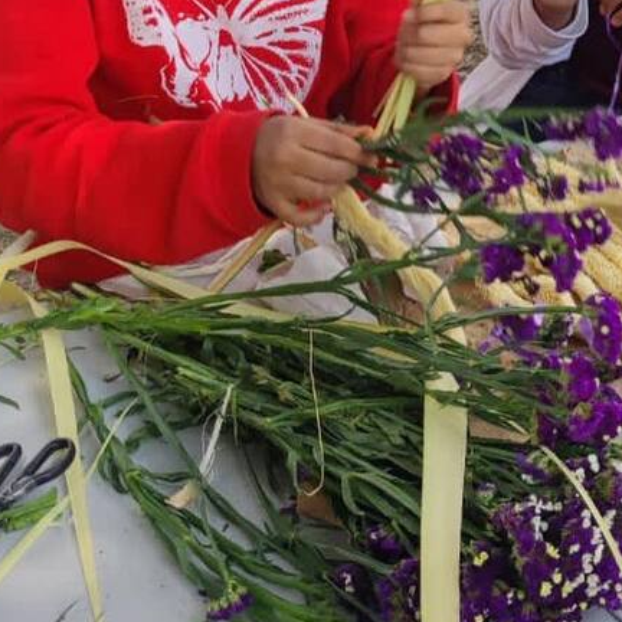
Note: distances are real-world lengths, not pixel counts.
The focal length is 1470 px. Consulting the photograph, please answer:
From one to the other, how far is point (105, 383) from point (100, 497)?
0.15 meters

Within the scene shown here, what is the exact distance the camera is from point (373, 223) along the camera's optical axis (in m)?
1.29

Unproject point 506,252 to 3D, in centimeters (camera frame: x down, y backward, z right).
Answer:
(-4, -107, 14)

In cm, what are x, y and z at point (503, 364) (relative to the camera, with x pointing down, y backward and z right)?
(4, -118, 15)

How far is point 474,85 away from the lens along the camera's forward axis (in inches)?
94.9

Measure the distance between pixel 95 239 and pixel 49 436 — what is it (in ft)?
1.17

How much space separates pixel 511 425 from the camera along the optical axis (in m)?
1.16

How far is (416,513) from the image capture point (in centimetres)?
115

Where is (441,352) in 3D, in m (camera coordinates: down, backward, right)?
(0.03, -1.19, 0.11)

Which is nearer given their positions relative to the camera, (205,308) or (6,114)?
(205,308)

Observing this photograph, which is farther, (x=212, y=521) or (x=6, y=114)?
(x=6, y=114)

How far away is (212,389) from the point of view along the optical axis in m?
1.32

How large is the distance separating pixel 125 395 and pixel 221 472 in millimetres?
145

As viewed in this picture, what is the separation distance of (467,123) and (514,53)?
1203mm

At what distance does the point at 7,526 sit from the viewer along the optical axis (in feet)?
4.16

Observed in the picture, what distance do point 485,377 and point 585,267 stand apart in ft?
0.92

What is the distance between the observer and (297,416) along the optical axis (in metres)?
1.24

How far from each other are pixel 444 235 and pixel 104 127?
53 centimetres

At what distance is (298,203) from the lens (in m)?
1.36

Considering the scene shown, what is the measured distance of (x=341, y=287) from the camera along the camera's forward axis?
4.10 ft

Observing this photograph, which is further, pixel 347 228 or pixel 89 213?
pixel 89 213
